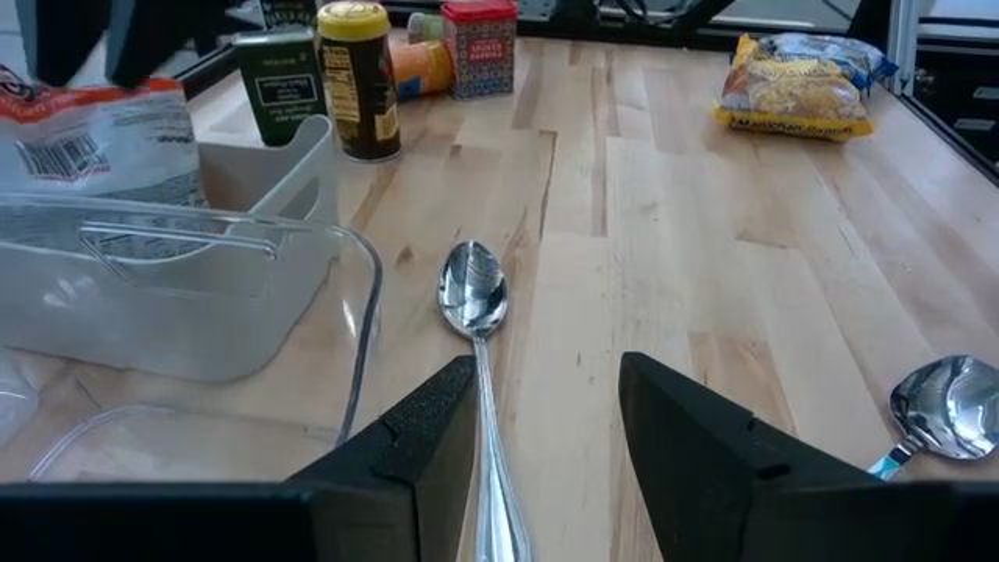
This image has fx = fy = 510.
- How long is the packet at column 792, row 99, as best you can tell? Report lengths in centimeters.
- 12.2 cm.
- Work out how far the packet at column 792, row 99 is from the camera's viewpoint. Report lengths in centimeters.
- 43.9 cm.
- Width across the packet at column 792, row 99, please. Report lengths in centimeters.
- 6.8 cm.
- If you stretched a string from the spoon at column 945, row 398 straight to the packet at column 792, row 99, how long would it be? Report lengths in centimeters.
- 30.6 cm.
